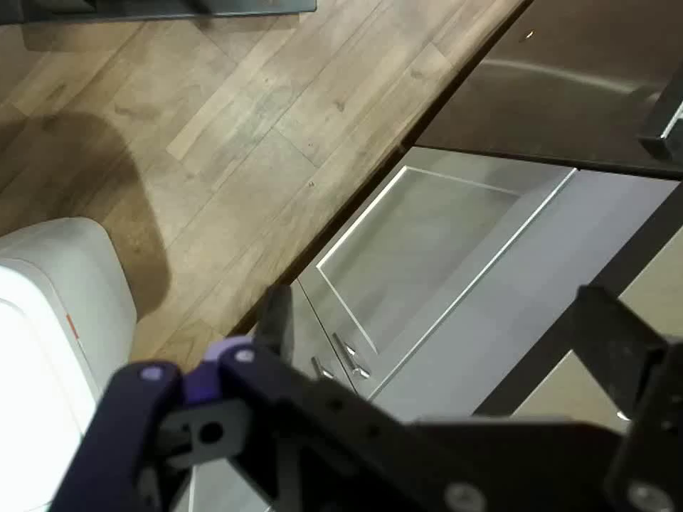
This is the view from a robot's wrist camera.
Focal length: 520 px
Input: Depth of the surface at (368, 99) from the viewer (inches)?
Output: 51.4 in.
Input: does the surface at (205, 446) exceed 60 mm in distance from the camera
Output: Yep.
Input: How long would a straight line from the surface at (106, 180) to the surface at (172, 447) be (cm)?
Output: 123.1 cm.
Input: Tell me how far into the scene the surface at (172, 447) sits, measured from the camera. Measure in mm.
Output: 109 mm.
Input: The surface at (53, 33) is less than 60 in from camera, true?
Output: Yep.
